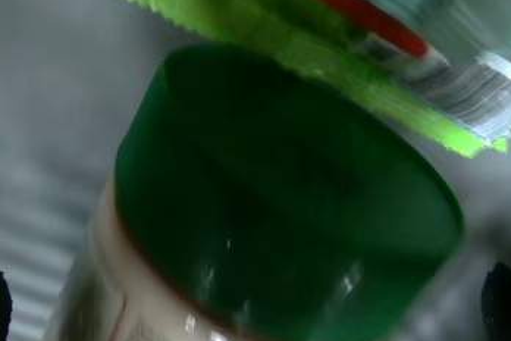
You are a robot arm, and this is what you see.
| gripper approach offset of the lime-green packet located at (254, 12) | 3 centimeters. |
